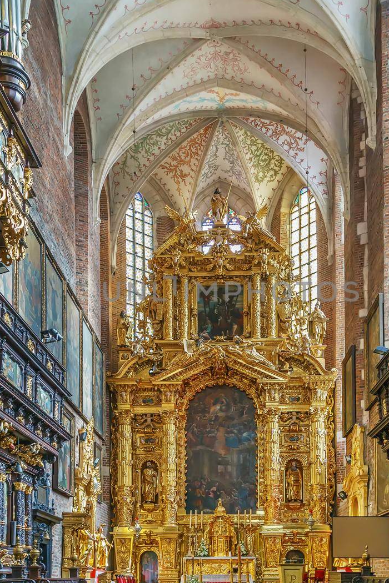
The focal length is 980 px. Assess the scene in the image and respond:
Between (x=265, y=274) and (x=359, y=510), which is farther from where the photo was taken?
(x=265, y=274)

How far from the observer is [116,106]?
29.8 metres

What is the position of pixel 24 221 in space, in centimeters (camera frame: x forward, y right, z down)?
(1259, -216, -89)

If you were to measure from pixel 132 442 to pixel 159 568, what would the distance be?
4.20m

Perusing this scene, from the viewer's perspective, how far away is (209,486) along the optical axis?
1268 inches

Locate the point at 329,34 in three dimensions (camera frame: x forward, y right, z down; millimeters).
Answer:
(23913, 3306, -6296)

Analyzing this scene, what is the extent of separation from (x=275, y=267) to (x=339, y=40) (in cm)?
1114

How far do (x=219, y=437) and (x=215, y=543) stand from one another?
11.5 ft

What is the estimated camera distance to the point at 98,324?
1258 inches

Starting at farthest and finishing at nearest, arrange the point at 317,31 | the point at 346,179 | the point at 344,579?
the point at 346,179 > the point at 317,31 > the point at 344,579

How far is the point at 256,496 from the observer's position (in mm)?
31999

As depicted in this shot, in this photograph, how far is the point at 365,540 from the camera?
62.3ft

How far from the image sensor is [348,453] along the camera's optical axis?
28873 mm

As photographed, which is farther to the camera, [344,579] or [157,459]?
[157,459]

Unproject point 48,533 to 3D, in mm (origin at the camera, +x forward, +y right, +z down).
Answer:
(20774, -3059, 5092)

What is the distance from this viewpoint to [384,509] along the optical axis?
70.5 feet

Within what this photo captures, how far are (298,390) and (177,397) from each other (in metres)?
4.02

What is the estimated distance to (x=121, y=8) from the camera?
24.2 m

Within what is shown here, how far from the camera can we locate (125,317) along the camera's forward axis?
33.1 metres

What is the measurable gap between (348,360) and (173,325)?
7.21 meters

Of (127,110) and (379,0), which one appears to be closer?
(379,0)

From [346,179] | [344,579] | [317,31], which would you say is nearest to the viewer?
[344,579]

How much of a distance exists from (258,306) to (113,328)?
5.41 metres
